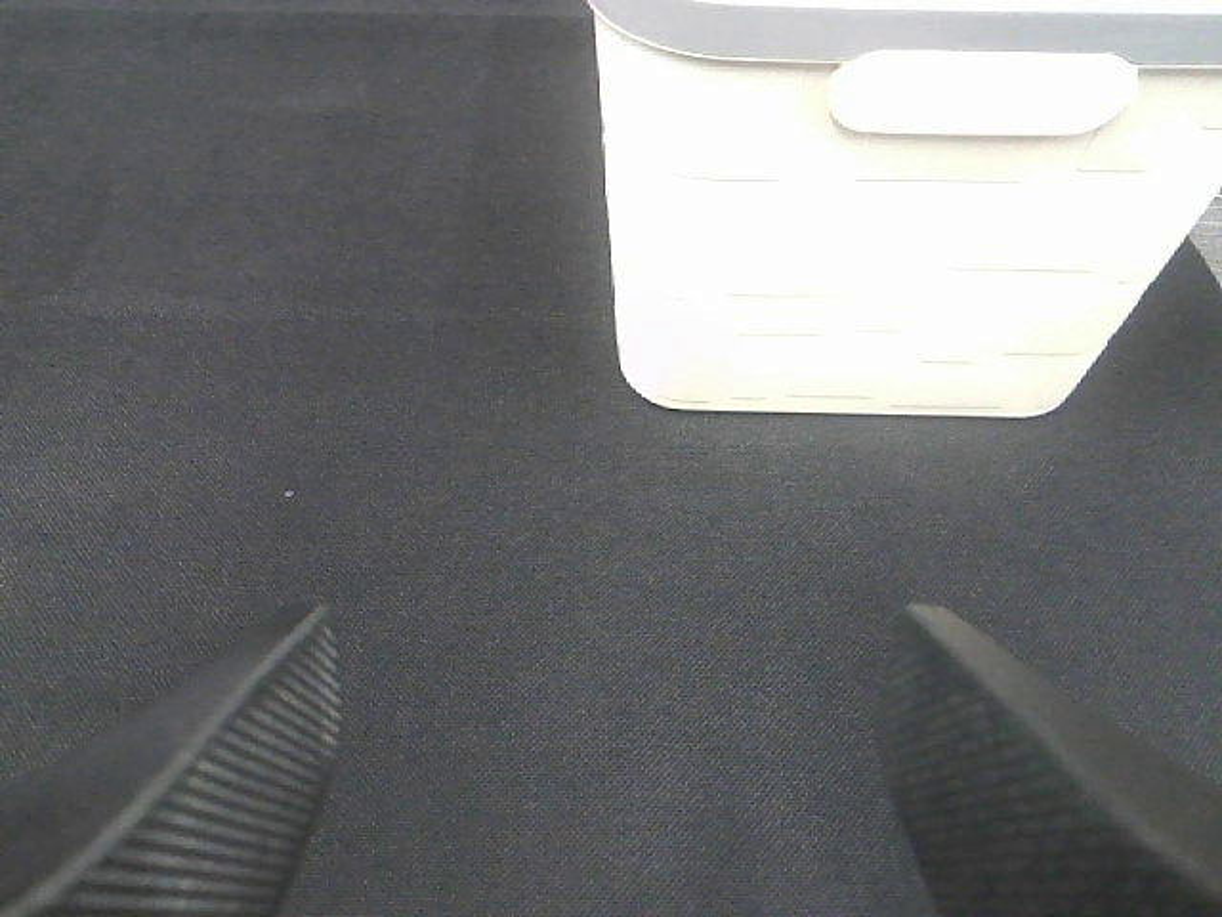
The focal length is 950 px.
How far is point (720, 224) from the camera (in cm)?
34.5
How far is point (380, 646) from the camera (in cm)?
37.9
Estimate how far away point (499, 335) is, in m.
0.484
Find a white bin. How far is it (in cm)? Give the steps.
Position in the image: (879, 230)
Opposite edges: (608, 209), (1205, 209)
Size in the image = 1205 - 608 = 597 px
True size ≈ 21.0 cm
Depth = focal length × true size / size in the image = 950 × 21.0 / 597 = 33.4 cm
